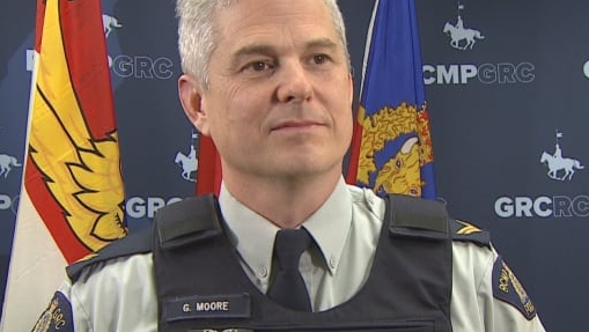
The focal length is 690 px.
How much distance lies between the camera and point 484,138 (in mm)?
3163

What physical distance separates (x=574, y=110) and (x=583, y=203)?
1.40 ft

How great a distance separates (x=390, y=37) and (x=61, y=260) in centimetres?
145

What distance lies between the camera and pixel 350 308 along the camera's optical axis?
3.41ft

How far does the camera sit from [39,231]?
2.22m

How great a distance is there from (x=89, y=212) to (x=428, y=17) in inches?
72.4

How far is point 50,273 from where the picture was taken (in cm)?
222

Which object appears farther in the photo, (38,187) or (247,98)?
(38,187)

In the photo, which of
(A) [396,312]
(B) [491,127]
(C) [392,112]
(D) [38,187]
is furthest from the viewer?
(B) [491,127]

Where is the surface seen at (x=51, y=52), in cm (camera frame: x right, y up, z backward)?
(-79, 37, -231)

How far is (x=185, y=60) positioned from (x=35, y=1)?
5.99ft

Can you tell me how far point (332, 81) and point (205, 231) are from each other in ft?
1.06

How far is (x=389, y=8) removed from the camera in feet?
8.95

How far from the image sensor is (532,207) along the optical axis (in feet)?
10.1

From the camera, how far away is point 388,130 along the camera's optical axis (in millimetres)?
2662

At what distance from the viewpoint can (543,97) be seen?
312 centimetres

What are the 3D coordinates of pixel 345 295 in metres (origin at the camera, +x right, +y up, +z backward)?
(0.08, -0.21, -1.09)

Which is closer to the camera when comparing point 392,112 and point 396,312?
point 396,312

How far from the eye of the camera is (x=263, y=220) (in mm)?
1132

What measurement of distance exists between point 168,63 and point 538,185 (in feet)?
5.72

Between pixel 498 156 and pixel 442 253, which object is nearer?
pixel 442 253

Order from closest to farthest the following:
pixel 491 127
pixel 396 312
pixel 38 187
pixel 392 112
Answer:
pixel 396 312
pixel 38 187
pixel 392 112
pixel 491 127

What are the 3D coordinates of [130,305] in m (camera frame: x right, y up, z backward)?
(-0.25, -0.22, -1.08)
